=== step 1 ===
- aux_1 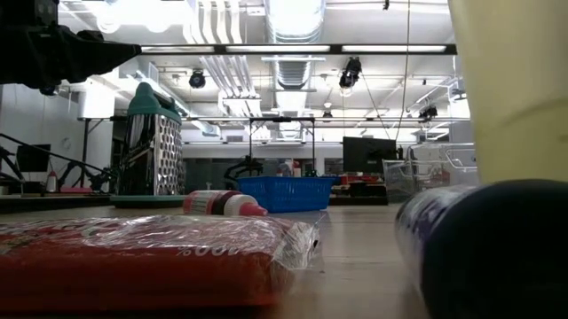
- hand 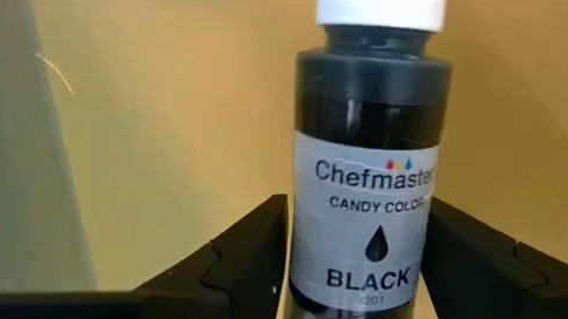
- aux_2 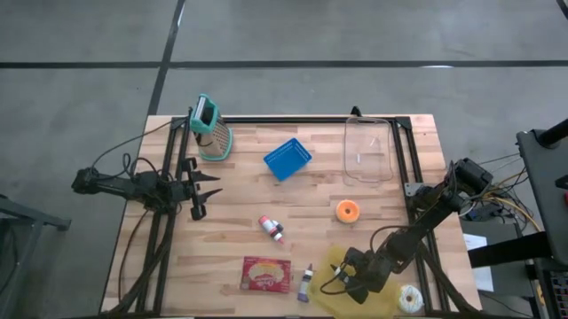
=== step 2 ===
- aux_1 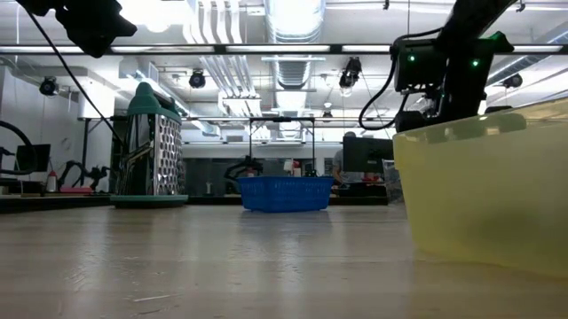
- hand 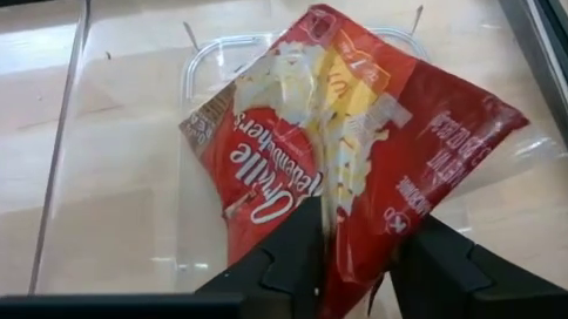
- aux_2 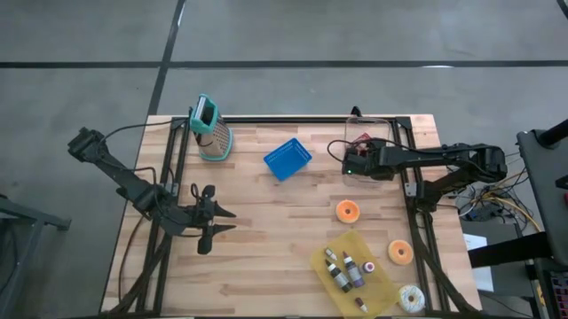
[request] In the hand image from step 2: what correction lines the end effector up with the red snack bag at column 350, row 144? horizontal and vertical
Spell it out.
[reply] Left: four millimetres, then up: twenty-five millimetres
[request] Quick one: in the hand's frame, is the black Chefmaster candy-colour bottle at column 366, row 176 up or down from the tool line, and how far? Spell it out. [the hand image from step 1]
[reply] Up: twenty-four millimetres
